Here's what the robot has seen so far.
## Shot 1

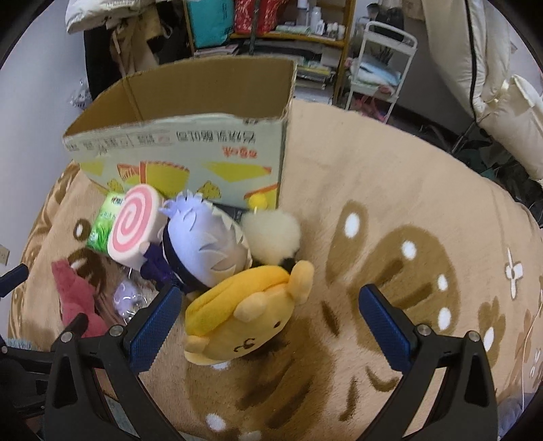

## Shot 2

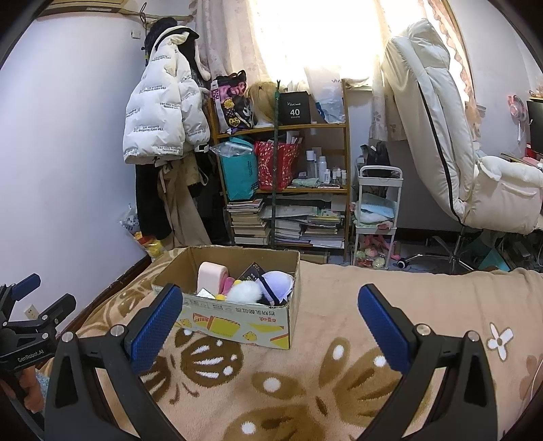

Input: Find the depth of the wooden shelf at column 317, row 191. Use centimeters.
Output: about 101.3 cm
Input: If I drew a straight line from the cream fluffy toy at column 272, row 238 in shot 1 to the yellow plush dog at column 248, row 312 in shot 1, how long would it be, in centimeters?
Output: about 6.6 cm
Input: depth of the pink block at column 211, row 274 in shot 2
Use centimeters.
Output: about 39.1 cm
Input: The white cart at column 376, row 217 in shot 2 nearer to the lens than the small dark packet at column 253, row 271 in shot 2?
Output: no
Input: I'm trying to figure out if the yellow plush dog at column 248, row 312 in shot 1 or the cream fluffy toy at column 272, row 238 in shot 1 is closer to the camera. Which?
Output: the yellow plush dog
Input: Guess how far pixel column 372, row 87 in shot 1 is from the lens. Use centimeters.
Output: about 58.2 cm
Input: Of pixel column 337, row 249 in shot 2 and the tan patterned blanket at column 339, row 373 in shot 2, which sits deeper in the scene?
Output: pixel column 337, row 249 in shot 2
